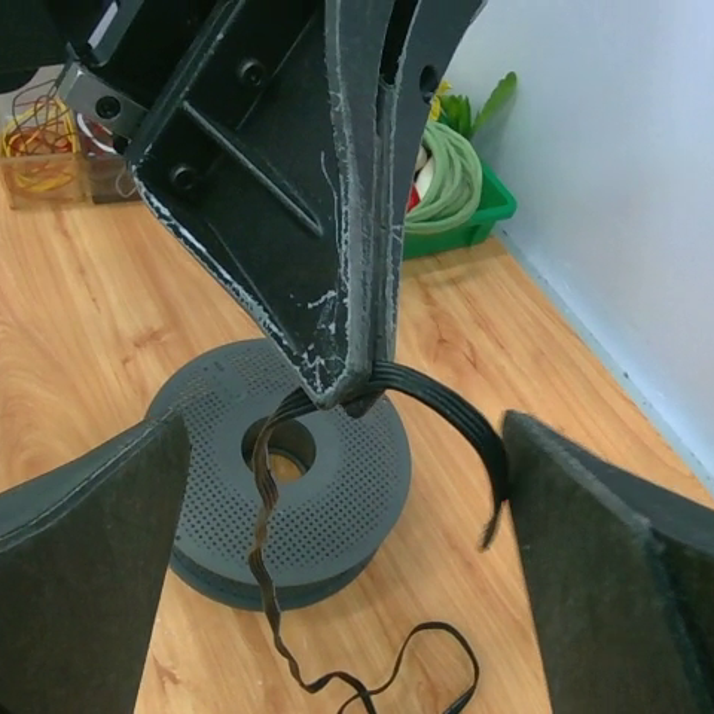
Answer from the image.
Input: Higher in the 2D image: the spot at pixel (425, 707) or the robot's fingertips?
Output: the robot's fingertips
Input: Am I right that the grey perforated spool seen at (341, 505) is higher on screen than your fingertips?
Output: no
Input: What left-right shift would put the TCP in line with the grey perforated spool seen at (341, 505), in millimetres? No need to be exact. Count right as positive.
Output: 2
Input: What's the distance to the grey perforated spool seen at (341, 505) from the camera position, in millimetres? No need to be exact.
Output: 450
